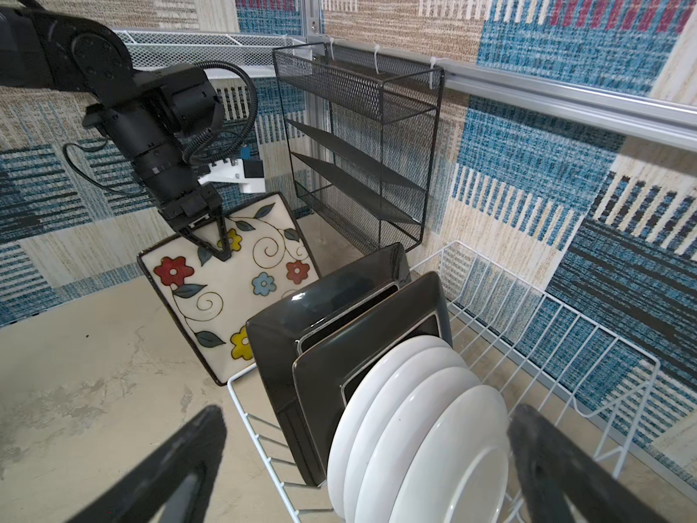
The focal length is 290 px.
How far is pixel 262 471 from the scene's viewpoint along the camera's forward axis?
0.383m

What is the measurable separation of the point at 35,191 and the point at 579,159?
0.870m

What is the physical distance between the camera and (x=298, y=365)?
0.259 metres

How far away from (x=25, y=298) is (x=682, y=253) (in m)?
1.060

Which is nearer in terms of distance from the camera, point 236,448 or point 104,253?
point 236,448

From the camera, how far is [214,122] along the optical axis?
0.371m

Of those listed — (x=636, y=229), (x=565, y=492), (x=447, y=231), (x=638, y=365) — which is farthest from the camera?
(x=447, y=231)

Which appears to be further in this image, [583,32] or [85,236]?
[85,236]

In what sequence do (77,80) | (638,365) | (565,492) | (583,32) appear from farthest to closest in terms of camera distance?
(638,365) > (583,32) > (77,80) > (565,492)

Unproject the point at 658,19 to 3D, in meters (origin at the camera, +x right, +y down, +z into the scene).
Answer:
(0.304, -0.222, 0.264)

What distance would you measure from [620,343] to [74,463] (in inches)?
29.09

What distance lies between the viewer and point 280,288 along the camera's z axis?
0.491m

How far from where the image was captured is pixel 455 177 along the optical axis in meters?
0.524

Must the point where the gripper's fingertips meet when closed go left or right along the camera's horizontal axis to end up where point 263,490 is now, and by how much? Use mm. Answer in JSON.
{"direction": "left", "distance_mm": 108}

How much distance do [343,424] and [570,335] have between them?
1.308 ft

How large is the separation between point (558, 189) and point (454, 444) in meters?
0.351

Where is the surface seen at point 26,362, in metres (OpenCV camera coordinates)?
(-0.505, 0.149, 0.501)

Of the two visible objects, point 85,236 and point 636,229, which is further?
point 85,236

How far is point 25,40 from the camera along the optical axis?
0.255 meters

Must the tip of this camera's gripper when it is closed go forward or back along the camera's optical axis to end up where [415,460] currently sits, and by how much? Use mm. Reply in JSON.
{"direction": "forward", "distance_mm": 135}

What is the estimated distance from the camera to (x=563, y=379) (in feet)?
1.557

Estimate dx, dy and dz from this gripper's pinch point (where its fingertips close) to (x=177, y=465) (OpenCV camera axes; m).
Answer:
(-0.048, -0.002, -0.018)

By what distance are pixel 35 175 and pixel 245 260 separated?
41.4cm

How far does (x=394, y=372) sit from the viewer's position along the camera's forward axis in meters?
0.279

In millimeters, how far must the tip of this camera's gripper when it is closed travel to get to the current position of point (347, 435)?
193

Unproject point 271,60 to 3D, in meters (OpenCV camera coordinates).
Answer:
(-0.164, -0.405, 0.642)

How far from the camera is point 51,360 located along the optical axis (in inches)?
19.87
